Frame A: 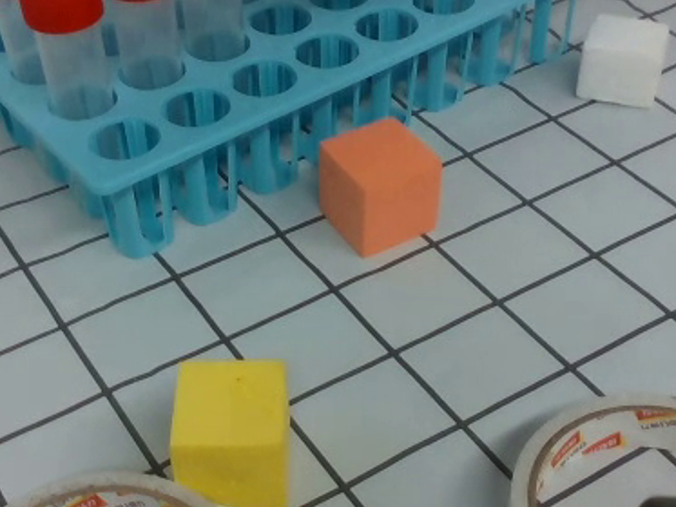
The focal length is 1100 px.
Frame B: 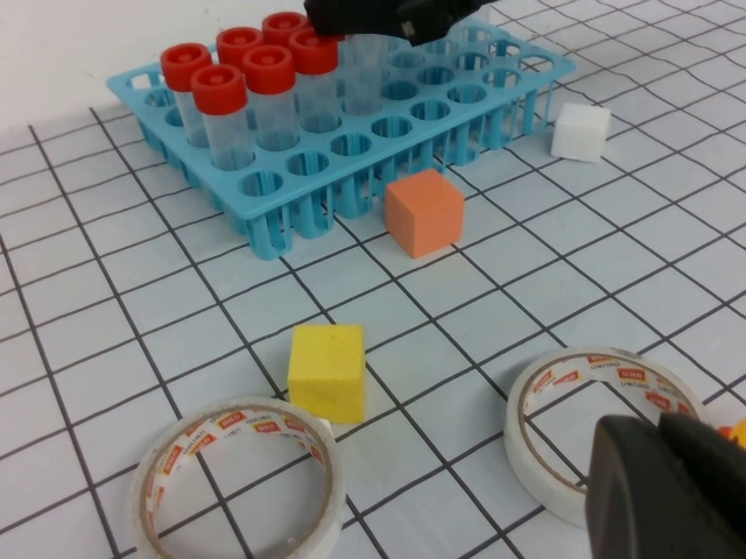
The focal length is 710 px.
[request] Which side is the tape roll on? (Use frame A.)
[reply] left
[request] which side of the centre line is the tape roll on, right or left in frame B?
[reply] right
